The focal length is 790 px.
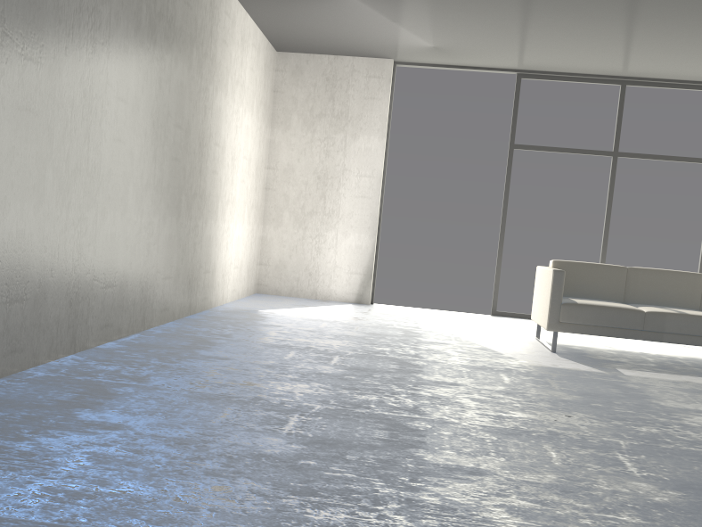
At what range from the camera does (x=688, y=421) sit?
3.66 metres

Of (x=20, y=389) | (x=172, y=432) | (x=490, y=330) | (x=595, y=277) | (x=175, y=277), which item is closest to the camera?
(x=172, y=432)

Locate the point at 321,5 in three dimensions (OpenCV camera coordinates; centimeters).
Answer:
(-24, -206, 639)

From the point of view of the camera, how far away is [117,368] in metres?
3.59

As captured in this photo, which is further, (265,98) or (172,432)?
(265,98)

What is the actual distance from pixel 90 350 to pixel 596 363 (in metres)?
3.28

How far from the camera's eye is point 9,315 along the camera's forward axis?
3185mm

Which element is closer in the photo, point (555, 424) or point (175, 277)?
point (555, 424)

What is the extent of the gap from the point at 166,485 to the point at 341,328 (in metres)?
3.86

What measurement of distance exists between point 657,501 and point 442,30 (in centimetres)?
521

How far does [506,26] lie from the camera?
655cm

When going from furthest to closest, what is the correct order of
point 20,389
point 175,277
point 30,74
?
1. point 175,277
2. point 30,74
3. point 20,389

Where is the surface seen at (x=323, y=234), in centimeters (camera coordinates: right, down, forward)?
(-28, -29, 818)

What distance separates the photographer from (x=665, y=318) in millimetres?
5594

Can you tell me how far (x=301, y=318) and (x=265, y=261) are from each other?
2.04m

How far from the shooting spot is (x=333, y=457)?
8.20 ft

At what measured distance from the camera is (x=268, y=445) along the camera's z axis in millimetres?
2568

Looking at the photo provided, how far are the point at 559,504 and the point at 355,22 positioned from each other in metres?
5.34

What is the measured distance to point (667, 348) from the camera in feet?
22.0

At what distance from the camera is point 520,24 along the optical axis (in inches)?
254

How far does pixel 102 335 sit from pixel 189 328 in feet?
3.28

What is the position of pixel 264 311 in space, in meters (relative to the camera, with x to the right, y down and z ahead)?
(-0.73, 0.40, 6.58)

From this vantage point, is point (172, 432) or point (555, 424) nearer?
point (172, 432)
